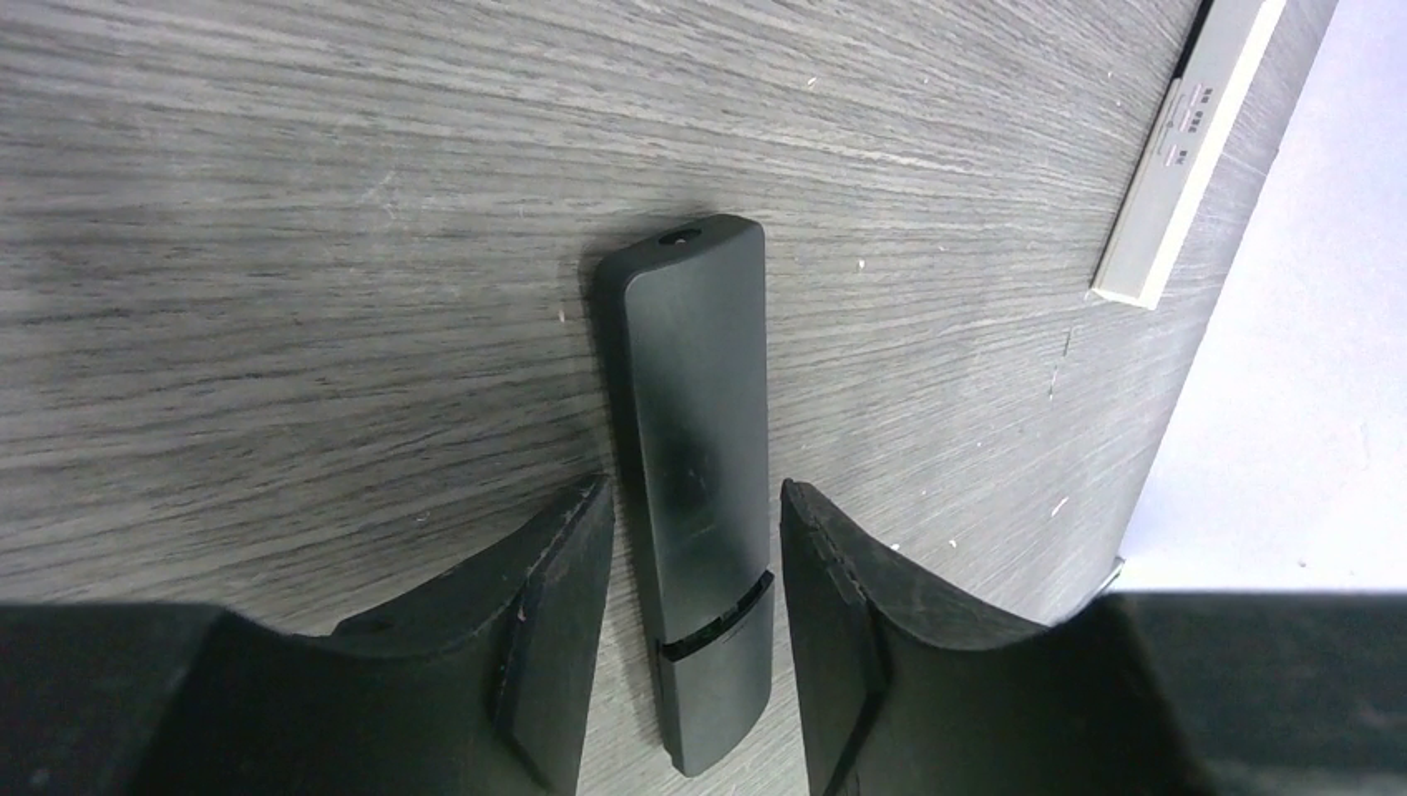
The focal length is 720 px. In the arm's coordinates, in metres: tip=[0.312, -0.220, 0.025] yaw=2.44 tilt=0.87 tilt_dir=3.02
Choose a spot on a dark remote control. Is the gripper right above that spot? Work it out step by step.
Dark remote control: pixel (697, 415)
Going straight down, the gripper lands at: (681, 484)
Error right in the image: about 0.004 m
Error up in the image: about 0.015 m
Image right, in the arm's axes = (cos(yaw), sin(yaw)) = (cos(2.44), sin(2.44)) = (-0.764, 0.645)
Image up, in the arm's axes = (-sin(yaw), cos(yaw)) = (-0.645, -0.764)
Move = error right * image right + error up * image up = 0.004 * (-0.764, 0.645) + 0.015 * (-0.645, -0.764) = (-0.013, -0.009) m
Target = tip + move = (0.312, -0.220) + (-0.013, -0.009) = (0.299, -0.229) m
Length of the move = sqrt((-0.013)^2 + (-0.009)^2) = 0.016 m
Lined up (within 0.02 m)? 0.016 < 0.02, so yes
